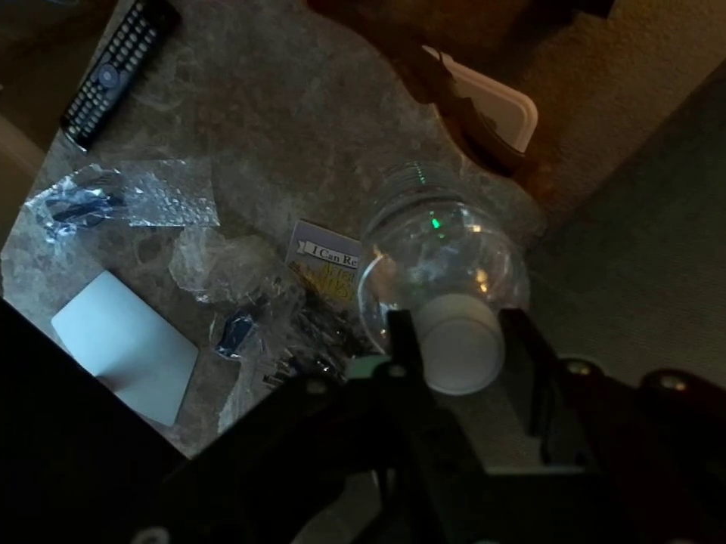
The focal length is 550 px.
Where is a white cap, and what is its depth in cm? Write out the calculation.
Location: (457, 326)
Edges: (450, 295), (471, 392)
Apparent size = √((471 − 450)² + (392 − 295)²) = 99 px
True size ≈ 3.0 cm
Distance from the camera = focal length × true size ÷ apparent size = 550 × 3.0 ÷ 99 = 16.7 cm
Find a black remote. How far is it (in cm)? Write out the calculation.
Location: (134, 51)
Edges: (99, 58), (132, 81)
Apparent size = √((132 − 99)² + (81 − 58)²) = 40 px
True size ≈ 4.6 cm
Distance from the camera = focal length × true size ÷ apparent size = 550 × 4.6 ÷ 40 = 63.2 cm
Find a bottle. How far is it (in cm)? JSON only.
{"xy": [441, 259], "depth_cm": 20.2}
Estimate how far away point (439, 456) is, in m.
0.091
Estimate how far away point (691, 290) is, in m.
0.427
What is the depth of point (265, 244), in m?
0.659
